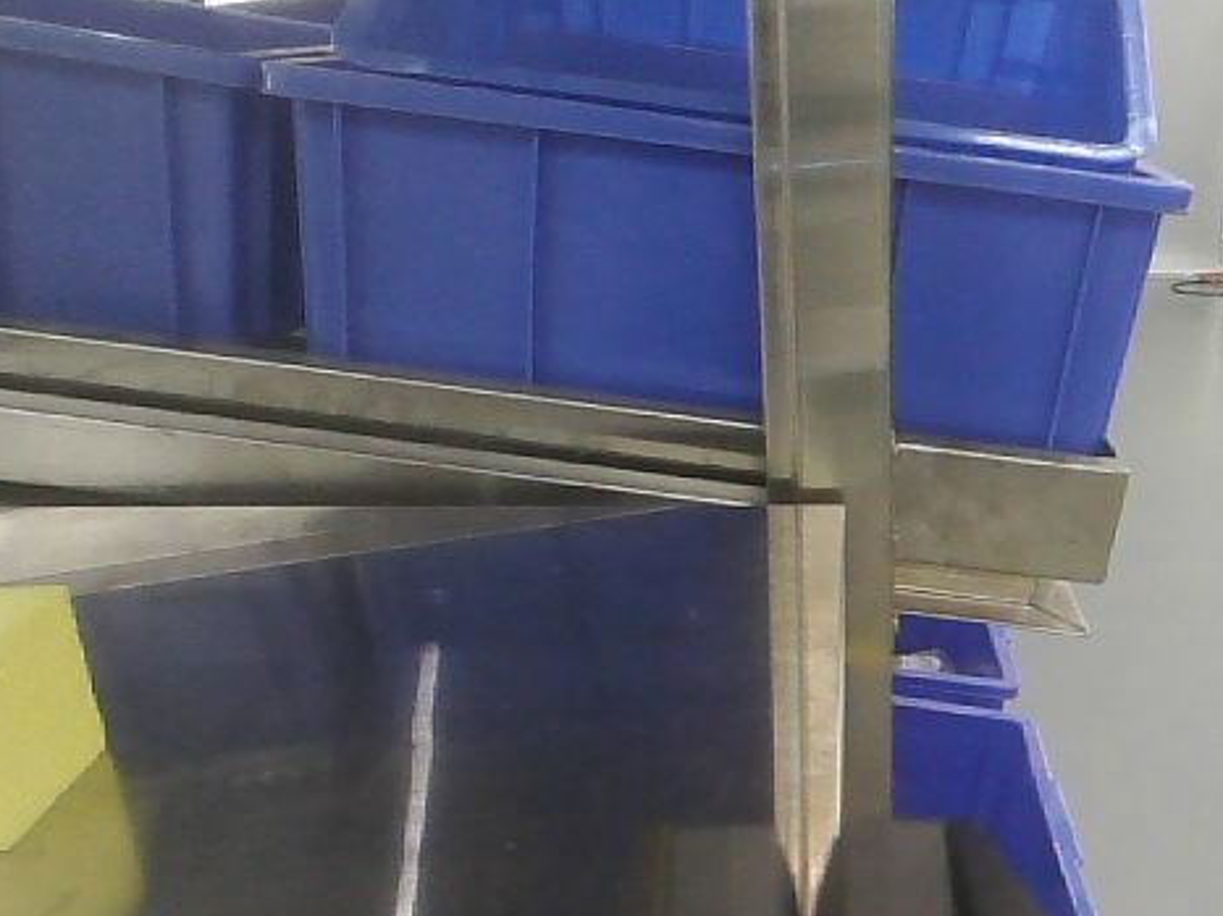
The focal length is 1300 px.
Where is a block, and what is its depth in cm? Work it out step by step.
Position in the image: (24, 709)
Opposite edges: (39, 586), (39, 820)
Span in pixels = 820 - 586 = 234 px
Physical span ≈ 6.9 cm
Distance from the camera = focal length × physical span / span in pixels = 1300 × 6.9 / 234 = 38.3 cm
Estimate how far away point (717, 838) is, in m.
0.11
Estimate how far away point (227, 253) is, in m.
0.70
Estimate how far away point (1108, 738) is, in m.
1.93
